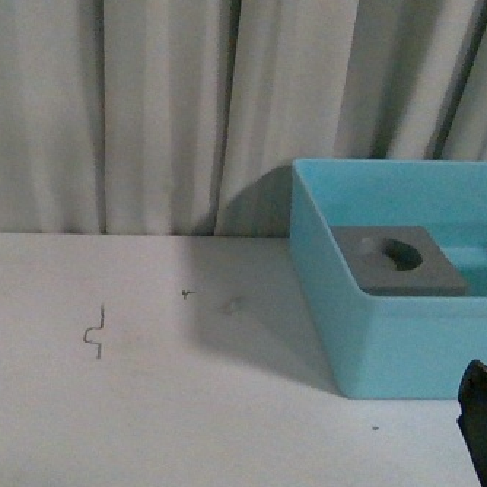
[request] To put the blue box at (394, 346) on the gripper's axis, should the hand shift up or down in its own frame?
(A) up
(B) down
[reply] (B) down
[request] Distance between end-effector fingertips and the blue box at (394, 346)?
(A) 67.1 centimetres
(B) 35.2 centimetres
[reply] (B) 35.2 centimetres
